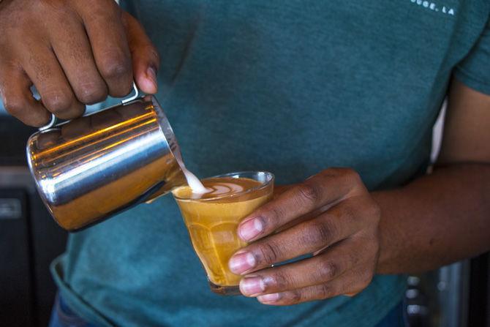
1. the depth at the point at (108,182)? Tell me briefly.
Roughly 0.663 meters from the viewpoint.
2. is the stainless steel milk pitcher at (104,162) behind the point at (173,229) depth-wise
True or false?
false
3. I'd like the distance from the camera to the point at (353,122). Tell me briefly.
About 0.814 meters from the camera.
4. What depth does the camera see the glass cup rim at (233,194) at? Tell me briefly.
The glass cup rim at (233,194) sits about 0.661 meters away.
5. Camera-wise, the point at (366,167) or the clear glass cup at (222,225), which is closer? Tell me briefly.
Closer: the clear glass cup at (222,225)
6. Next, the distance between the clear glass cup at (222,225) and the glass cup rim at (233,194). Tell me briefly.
I get 0.025 meters.
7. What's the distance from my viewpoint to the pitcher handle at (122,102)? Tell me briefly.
0.687 meters or so.
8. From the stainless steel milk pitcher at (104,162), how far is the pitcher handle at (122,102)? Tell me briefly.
I'd say 0.052 meters.
